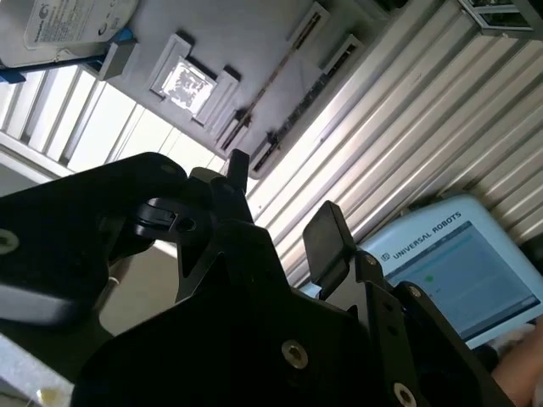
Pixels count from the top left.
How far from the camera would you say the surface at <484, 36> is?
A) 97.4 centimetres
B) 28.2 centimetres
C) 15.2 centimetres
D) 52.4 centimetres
B)

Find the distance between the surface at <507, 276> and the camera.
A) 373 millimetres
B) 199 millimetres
A)

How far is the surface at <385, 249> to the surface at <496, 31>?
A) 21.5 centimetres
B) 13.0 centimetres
A)

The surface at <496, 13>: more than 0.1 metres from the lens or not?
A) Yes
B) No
A)

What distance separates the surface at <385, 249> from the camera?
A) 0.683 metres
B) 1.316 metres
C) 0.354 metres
C)

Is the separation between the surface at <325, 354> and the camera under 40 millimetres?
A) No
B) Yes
A)

